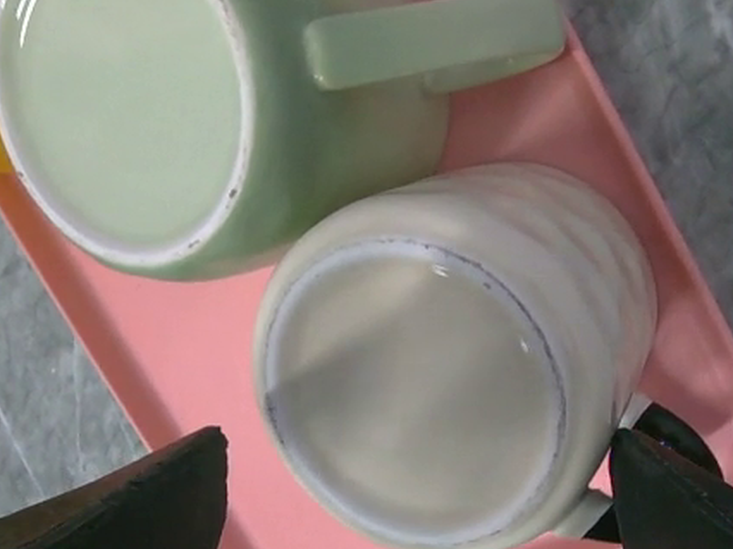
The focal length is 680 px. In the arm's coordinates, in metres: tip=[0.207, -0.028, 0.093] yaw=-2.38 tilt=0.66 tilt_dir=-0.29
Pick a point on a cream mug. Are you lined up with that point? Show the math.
Cream mug: at (420, 391)
Where the gripper would land if it went straight down: (416, 445)
Gap right in the picture ≈ 0.004 m
Gap up in the picture ≈ 0.016 m
Picture right, in the arm's axes = (cos(yaw), sin(yaw)) = (cos(-2.38), sin(-2.38)) = (-0.724, -0.690)
Picture up, in the arm's axes = (-sin(yaw), cos(yaw)) = (0.690, -0.724)
Move = gap right × picture right + gap up × picture up = 0.004 × (-0.724, -0.690) + 0.016 × (0.690, -0.724) = (0.008, -0.014) m
New position = tip + move = (0.207, -0.028) + (0.008, -0.014) = (0.215, -0.042) m
Length of the move = √(0.008² + (-0.014)²) = 0.016 m
Lined up (within 0.02 m)? 0.016 < 0.02, so yes
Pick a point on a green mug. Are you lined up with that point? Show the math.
Green mug: at (136, 107)
Where the gripper would land if it went straight down: (416, 445)
Gap right in the picture ≈ -0.060 m
Gap up in the picture ≈ 0.071 m
Picture right, in the arm's axes = (cos(yaw), sin(yaw)) = (cos(-2.38), sin(-2.38)) = (-0.724, -0.690)
Picture up, in the arm's axes = (-sin(yaw), cos(yaw)) = (0.690, -0.724)
Move = gap right × picture right + gap up × picture up = -0.060 × (-0.724, -0.690) + 0.071 × (0.690, -0.724) = (0.092, -0.010) m
New position = tip + move = (0.207, -0.028) + (0.092, -0.010) = (0.299, -0.038) m
Length of the move = √(0.092² + (-0.010)²) = 0.093 m
Lined up (within 0.02 m)? 0.093 ≥ 0.02, so no
